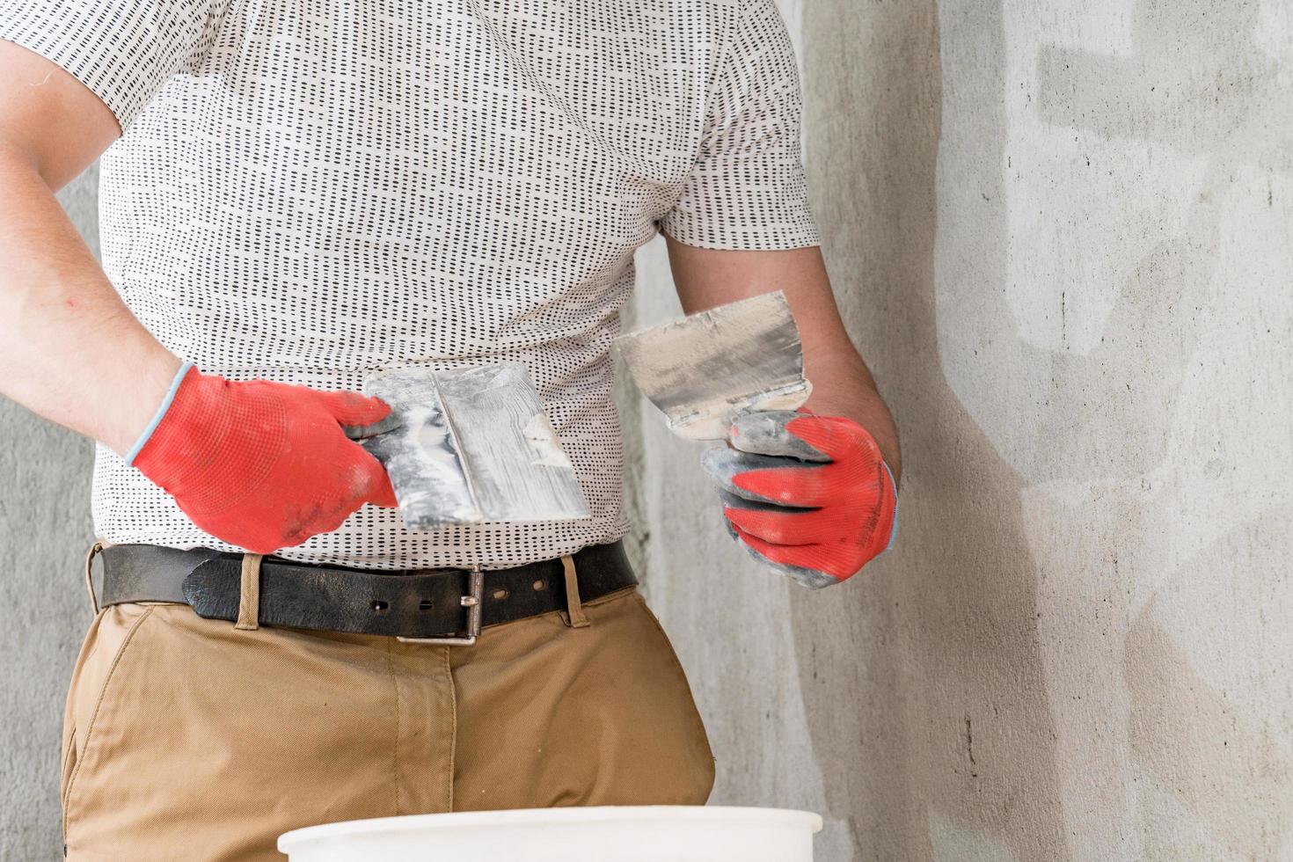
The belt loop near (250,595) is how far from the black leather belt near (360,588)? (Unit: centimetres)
7.1 cm
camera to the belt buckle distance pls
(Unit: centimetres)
126.4 cm
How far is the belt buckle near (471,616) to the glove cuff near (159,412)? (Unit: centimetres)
31.9 cm
